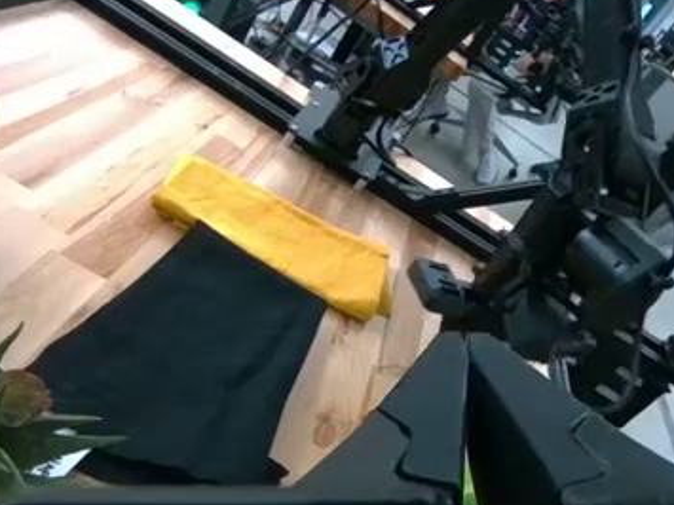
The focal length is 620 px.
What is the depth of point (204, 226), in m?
0.55
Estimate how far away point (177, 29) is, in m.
0.80
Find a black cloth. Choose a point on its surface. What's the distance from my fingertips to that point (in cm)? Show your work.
Where the fingertips would meet: pixel (474, 364), depth ≈ 11.0 cm
Black cloth: pixel (179, 363), depth ≈ 43.3 cm
Forward = object depth - fingertip depth = 43.3 - 11.0 = 32.3 cm
Right of the fingertips ≈ -17.8 cm
Down from the fingertips ≈ 5.6 cm
Distance = √(forward² + right² + down²) = √(32.3² + (-17.8)² + 5.6²) = 37.3 cm
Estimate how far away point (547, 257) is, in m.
0.52
